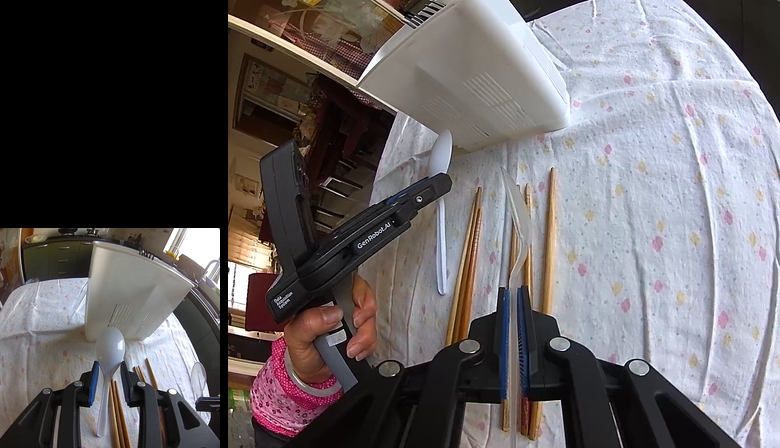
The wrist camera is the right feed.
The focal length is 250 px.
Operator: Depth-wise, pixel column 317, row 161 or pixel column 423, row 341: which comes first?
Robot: pixel column 423, row 341
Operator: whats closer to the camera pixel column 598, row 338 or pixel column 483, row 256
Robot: pixel column 598, row 338
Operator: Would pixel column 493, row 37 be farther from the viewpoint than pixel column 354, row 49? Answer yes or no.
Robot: no
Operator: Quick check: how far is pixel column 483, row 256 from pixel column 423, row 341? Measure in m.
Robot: about 0.126 m
